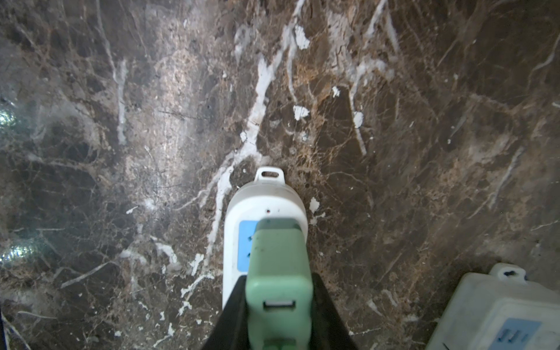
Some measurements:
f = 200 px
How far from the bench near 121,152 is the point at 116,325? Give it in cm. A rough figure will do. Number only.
14
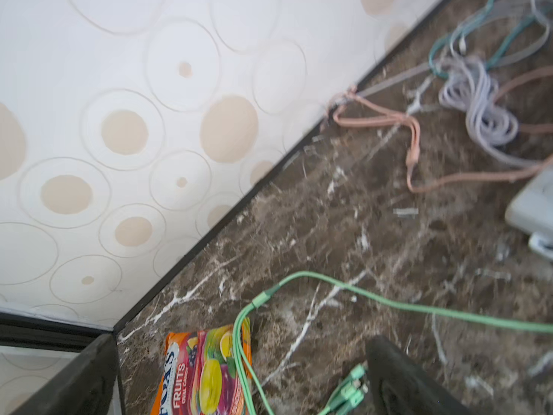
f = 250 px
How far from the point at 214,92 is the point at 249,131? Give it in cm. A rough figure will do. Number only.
9
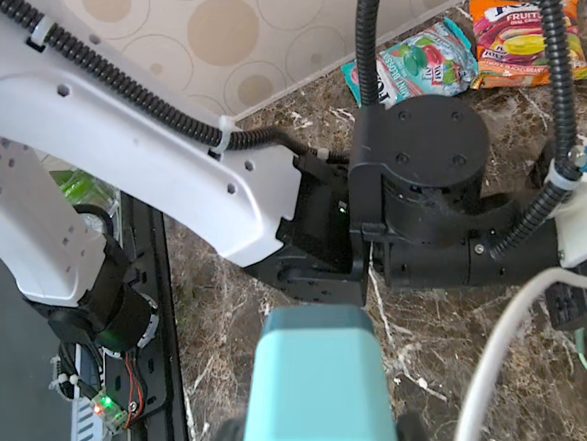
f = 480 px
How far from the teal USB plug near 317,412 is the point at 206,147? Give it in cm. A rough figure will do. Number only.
20
